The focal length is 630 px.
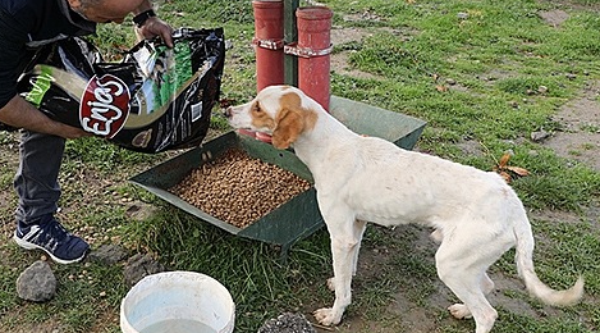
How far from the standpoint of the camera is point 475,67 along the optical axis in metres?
6.47

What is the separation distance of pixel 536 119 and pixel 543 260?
6.55ft

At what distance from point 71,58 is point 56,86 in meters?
0.18

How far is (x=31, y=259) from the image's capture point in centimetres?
343

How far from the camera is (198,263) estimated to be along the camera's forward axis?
3331 millimetres

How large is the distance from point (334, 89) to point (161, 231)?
273cm

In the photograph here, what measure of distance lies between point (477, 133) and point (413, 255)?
1769 millimetres

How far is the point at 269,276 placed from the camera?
129 inches

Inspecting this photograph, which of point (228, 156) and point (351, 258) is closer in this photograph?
point (351, 258)

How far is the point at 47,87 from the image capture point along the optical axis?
8.55 feet

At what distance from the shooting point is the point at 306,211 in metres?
3.27

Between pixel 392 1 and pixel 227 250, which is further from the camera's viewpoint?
pixel 392 1

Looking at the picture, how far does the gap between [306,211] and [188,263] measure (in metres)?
0.69

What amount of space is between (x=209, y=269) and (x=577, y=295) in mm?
1754

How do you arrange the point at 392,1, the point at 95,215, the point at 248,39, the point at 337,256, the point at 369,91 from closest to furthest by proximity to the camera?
the point at 337,256 → the point at 95,215 → the point at 369,91 → the point at 248,39 → the point at 392,1

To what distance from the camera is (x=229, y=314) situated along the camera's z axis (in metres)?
2.44

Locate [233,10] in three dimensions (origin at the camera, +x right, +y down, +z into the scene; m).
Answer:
(-0.84, -1.97, 7.88)

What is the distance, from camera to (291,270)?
3.38 meters

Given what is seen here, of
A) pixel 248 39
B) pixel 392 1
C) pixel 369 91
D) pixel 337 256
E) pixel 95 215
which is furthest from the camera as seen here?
pixel 392 1

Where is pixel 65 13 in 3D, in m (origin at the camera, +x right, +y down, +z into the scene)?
(-0.91, -0.60, 2.40)

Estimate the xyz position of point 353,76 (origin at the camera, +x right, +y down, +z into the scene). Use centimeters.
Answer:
(52, -88, 613)

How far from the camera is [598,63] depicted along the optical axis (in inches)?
268

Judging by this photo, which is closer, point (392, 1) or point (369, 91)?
point (369, 91)
